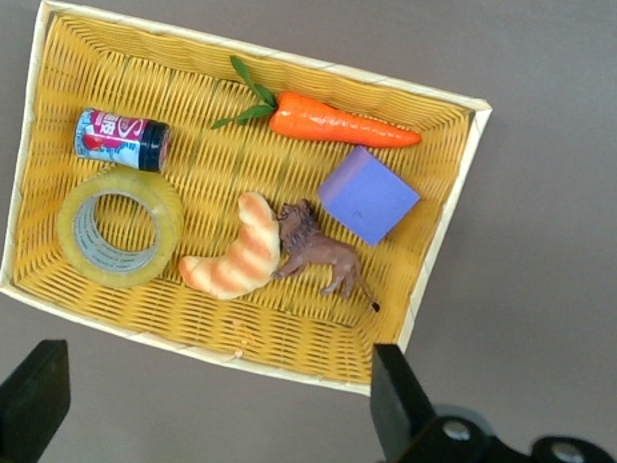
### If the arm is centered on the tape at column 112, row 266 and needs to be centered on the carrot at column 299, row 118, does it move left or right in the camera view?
right

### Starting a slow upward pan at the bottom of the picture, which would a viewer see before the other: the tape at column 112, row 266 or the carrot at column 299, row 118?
the tape

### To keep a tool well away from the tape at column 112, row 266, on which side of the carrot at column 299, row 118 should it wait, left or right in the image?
right

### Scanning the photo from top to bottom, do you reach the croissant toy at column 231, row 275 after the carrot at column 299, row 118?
yes

